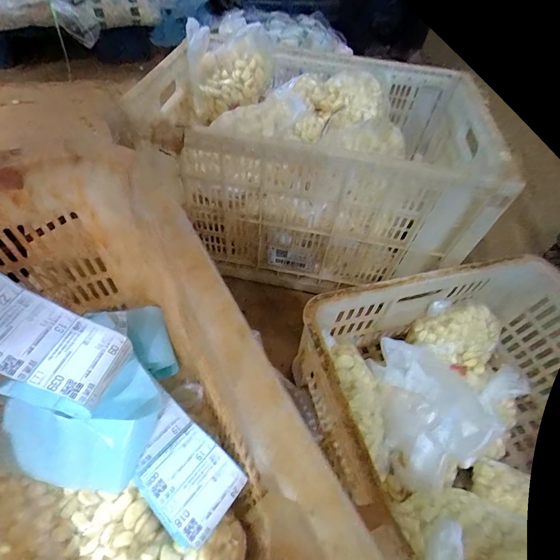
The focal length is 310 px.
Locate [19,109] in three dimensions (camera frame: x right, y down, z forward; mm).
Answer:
(-800, -522, 956)

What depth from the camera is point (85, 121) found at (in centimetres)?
102.0

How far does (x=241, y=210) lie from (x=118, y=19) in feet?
3.174

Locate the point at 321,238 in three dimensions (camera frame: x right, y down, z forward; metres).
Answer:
(0.069, -0.069, 0.522)

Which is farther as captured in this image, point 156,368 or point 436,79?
point 436,79

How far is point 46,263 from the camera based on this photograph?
32.4 cm

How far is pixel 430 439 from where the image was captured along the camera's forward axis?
0.369m

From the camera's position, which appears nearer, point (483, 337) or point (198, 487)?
point (198, 487)

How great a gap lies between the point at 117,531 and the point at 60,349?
0.199 metres

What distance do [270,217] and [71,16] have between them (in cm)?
102.3

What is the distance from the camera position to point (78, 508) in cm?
32.6

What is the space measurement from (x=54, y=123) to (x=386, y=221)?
1095 mm

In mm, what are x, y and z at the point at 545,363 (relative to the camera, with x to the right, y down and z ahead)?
(426, 135, 500)

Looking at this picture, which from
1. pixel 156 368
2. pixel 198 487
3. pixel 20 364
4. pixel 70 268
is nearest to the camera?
pixel 20 364

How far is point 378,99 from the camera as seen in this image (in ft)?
1.846

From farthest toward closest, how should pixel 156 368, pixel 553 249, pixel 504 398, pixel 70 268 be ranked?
pixel 553 249
pixel 504 398
pixel 156 368
pixel 70 268

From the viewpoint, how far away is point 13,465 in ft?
1.095

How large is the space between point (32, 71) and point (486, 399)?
1.447m

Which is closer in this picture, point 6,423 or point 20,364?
point 20,364

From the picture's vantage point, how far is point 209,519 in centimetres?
29.7

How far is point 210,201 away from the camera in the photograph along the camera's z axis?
51.0cm

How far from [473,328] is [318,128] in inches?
16.40

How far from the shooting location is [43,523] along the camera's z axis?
318 millimetres
